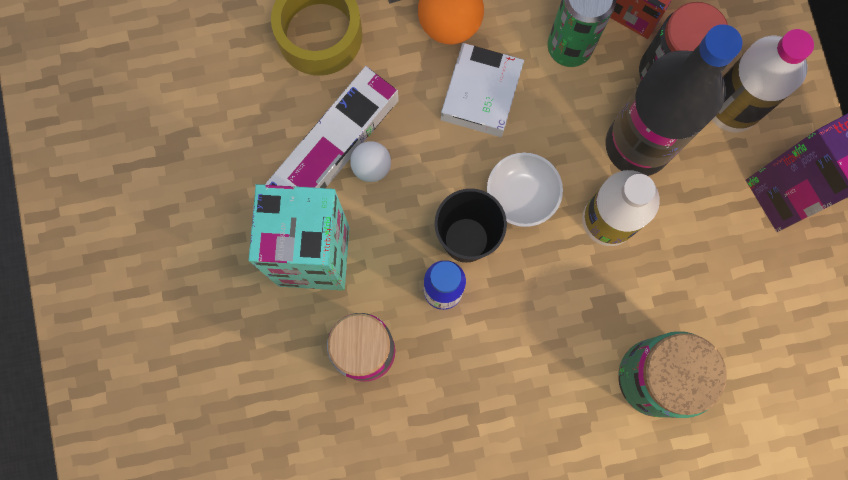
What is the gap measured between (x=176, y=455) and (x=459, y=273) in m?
0.364

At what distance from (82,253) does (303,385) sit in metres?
0.285

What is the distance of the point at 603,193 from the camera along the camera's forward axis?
37.13 inches

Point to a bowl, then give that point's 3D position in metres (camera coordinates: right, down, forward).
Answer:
(526,188), at (0.114, -0.057, 1.049)

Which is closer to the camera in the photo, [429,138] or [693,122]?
[693,122]

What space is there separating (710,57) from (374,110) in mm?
387

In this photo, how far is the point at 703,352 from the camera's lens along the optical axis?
0.903 metres

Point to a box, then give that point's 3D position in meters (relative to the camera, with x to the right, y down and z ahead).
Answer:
(481, 89), at (0.063, -0.166, 1.043)

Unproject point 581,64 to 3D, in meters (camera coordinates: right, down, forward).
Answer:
(0.179, -0.199, 1.072)

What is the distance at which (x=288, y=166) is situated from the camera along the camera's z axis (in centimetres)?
101.7

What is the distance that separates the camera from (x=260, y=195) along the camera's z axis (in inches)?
33.88

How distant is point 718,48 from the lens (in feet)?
2.511

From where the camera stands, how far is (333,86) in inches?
42.25

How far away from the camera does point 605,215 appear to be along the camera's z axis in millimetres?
943

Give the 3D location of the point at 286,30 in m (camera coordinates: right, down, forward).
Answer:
(-0.157, -0.239, 1.079)

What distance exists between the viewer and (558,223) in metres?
1.046

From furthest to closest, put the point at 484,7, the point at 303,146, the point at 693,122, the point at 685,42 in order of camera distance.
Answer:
the point at 484,7
the point at 303,146
the point at 685,42
the point at 693,122

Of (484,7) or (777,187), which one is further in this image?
(484,7)

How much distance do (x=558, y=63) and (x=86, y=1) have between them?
1.796 feet
